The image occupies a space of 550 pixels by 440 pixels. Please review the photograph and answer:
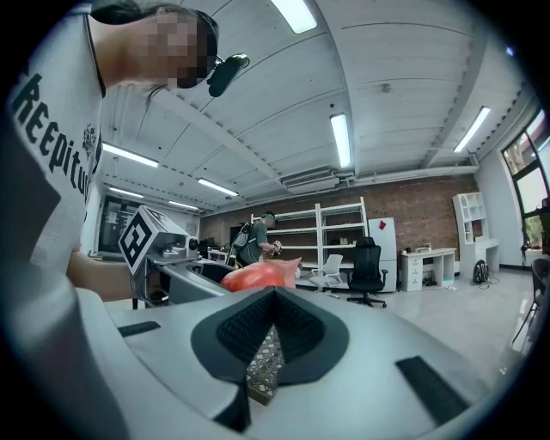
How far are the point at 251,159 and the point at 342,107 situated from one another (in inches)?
63.88

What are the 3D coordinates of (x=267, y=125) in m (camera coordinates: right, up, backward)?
(-0.105, 1.333, -1.618)

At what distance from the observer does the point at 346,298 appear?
1.755 m

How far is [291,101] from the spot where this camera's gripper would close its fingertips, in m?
1.867

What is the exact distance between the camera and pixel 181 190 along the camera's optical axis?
3.506m

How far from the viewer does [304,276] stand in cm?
252.1

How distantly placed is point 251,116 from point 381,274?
10.503 ft

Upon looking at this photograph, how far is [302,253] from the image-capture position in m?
2.913

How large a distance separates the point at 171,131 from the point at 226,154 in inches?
40.30

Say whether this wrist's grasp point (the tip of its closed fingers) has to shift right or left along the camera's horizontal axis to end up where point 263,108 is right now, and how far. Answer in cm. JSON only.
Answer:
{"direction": "left", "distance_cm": 13.9}

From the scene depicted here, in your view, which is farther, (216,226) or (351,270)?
(216,226)

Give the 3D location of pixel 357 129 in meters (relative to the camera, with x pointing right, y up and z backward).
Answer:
(1.106, 1.216, -1.373)

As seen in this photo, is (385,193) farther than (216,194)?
No

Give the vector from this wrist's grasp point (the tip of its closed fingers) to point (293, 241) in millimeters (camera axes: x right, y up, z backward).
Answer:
(461, -483, -3051)

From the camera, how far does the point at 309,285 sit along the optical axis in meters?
2.239

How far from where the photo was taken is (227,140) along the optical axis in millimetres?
1719

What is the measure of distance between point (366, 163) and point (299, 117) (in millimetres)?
1834

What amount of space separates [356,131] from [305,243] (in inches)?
94.54

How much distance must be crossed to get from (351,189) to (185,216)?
18.588ft

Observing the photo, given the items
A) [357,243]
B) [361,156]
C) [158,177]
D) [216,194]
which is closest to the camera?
[357,243]

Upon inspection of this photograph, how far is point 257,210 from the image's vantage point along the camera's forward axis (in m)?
4.092

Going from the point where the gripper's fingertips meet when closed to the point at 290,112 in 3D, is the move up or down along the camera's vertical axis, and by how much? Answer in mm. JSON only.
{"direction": "up", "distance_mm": 1436}

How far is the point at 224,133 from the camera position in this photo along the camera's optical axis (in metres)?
1.648

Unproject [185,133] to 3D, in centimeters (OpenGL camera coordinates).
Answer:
(-141.1, 134.8, -158.0)

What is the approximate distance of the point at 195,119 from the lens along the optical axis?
126.5 cm

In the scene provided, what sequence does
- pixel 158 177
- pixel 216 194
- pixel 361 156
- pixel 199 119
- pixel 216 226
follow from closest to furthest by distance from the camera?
pixel 199 119 → pixel 361 156 → pixel 158 177 → pixel 216 194 → pixel 216 226
